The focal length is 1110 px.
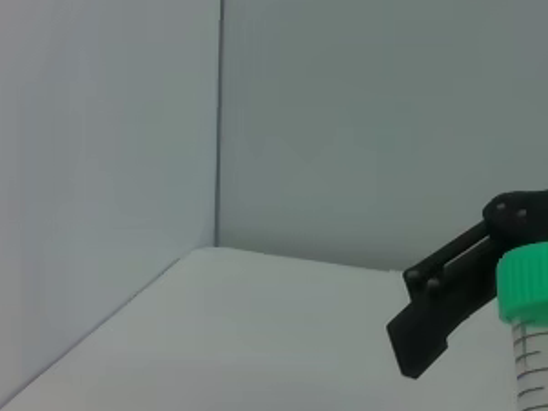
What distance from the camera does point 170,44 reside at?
784 millimetres

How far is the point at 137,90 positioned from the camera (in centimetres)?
74.3

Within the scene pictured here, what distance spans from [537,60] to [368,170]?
0.156 m

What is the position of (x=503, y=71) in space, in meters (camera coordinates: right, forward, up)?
(0.170, 0.813, 0.099)

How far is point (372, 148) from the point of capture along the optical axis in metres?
0.861

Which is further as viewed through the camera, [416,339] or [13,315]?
[13,315]

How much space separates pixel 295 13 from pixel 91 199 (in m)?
0.243

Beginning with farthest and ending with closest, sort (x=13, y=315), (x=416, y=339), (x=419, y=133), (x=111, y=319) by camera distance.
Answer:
(x=419, y=133)
(x=111, y=319)
(x=13, y=315)
(x=416, y=339)

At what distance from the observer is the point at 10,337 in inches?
24.98

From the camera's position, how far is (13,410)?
2.077ft

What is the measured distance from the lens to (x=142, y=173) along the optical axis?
77.0 centimetres

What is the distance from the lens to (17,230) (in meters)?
0.623

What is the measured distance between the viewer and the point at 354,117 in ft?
2.816

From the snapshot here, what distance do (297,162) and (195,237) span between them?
101 mm

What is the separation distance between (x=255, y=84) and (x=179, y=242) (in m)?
0.139

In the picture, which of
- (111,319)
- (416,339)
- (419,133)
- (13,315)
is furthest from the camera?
(419,133)

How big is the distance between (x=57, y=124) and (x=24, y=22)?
7.2 centimetres

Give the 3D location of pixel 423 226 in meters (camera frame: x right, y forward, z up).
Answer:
(0.117, 0.868, -0.017)

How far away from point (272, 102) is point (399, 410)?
0.308 m

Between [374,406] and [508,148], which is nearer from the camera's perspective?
[374,406]

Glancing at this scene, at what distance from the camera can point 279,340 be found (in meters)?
0.739

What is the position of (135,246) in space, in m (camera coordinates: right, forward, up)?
(-0.096, 0.779, -0.029)
